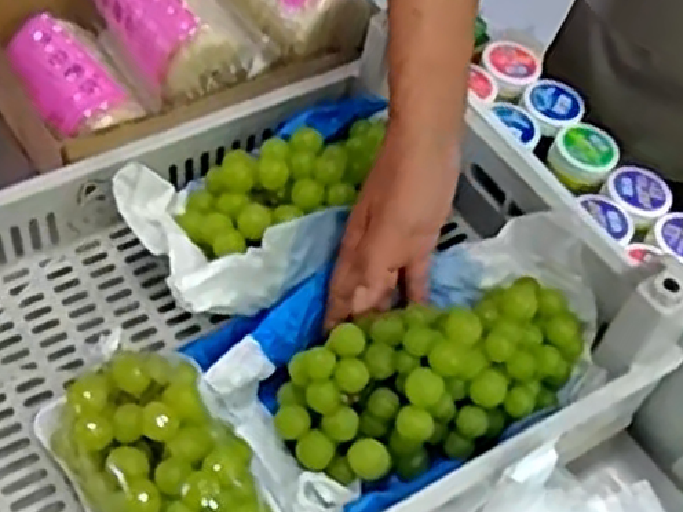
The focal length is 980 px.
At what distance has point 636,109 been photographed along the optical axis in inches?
39.95

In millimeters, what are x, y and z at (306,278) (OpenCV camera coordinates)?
(-27, 18, 732)

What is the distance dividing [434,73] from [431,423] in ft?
0.801

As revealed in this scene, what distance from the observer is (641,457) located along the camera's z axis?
794mm

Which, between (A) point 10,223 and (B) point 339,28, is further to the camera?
(B) point 339,28

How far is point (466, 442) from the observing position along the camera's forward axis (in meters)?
0.684

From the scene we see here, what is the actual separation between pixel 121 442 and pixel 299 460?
12.4 centimetres

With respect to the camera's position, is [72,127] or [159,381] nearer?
[159,381]

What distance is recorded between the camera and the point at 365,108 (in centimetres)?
86.4

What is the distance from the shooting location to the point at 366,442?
667 millimetres

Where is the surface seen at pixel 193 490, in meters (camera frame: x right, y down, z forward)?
(-0.091, 0.144, 0.587)

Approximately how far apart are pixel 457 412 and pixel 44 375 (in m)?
0.307

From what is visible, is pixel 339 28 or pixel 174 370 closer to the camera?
pixel 174 370

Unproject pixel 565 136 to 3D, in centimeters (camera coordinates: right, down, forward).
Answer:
(19.1, -10.1, 86.1)

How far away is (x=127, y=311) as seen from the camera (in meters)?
0.763

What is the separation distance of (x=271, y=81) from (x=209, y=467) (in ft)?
1.201

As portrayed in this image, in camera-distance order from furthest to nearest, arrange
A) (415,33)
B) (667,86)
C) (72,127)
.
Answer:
(667,86) → (72,127) → (415,33)

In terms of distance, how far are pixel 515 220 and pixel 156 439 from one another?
329mm

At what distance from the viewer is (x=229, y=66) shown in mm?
821

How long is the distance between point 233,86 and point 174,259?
189 millimetres

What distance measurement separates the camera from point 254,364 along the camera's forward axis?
0.691 metres

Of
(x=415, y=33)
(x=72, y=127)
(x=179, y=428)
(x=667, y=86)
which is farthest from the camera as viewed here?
(x=667, y=86)

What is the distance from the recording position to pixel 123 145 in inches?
30.59
